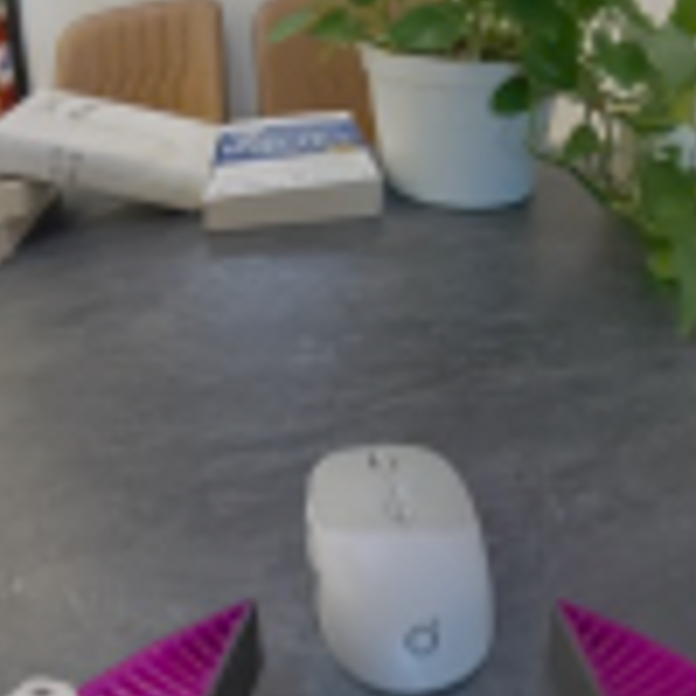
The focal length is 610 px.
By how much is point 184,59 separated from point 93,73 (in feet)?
0.70

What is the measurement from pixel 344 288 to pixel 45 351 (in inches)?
7.80

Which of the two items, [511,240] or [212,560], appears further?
[511,240]

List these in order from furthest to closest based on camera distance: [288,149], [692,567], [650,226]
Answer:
[288,149] > [650,226] > [692,567]

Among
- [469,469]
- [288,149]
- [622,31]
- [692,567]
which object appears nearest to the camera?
[692,567]

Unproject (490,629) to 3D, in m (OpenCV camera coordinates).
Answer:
(0.050, 0.101, 0.198)

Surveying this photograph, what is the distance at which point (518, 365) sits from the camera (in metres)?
0.33

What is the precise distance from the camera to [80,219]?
1.683 ft

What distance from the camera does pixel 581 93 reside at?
1.211 ft

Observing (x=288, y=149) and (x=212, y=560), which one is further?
(x=288, y=149)

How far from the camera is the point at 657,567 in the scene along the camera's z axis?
0.714ft

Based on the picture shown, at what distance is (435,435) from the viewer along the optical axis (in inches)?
11.28

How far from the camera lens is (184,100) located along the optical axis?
1247mm

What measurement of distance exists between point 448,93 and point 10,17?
138.8cm

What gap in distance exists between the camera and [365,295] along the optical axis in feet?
1.27

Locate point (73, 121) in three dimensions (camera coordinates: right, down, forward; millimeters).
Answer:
(-251, -206, 485)

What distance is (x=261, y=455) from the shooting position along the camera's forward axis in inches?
11.01

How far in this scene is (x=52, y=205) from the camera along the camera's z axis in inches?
21.56

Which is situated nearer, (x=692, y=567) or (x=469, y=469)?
(x=692, y=567)

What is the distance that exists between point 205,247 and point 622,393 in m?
0.31

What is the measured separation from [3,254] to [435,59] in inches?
15.15

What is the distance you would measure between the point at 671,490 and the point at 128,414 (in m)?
0.27

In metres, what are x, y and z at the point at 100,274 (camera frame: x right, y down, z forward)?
(-0.184, -0.055, 0.425)
